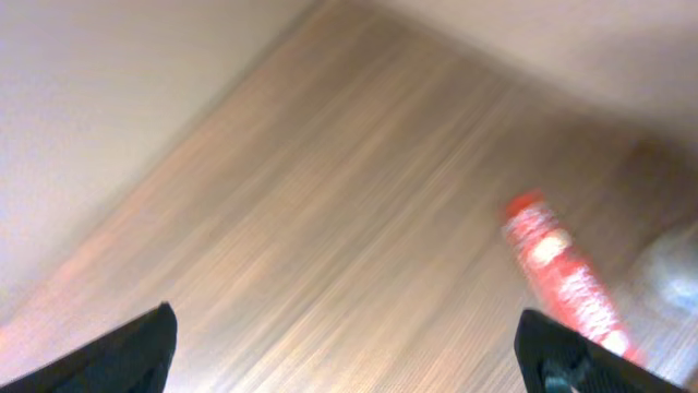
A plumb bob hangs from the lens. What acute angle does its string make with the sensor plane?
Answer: around 67 degrees
